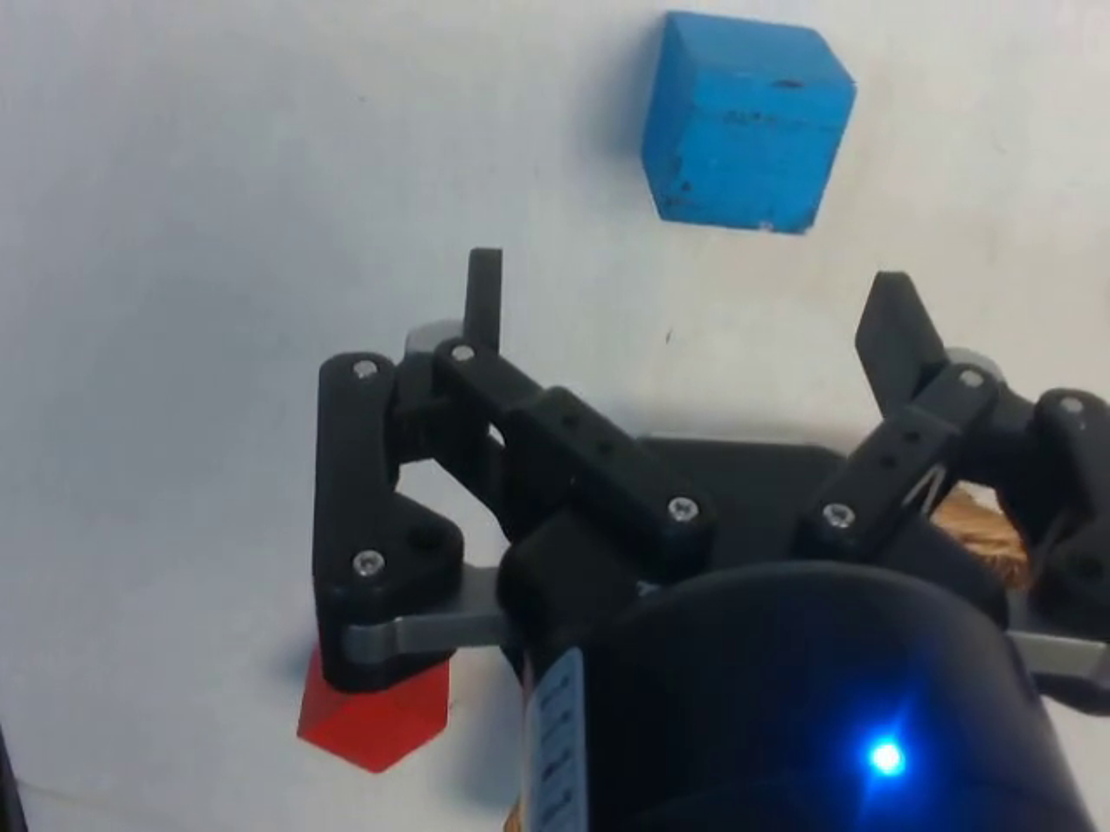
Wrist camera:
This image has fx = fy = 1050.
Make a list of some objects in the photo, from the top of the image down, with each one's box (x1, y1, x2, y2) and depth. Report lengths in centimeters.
blue cube: [642, 12, 855, 232]; 31.7 cm
red block: [297, 650, 449, 773]; 48.3 cm

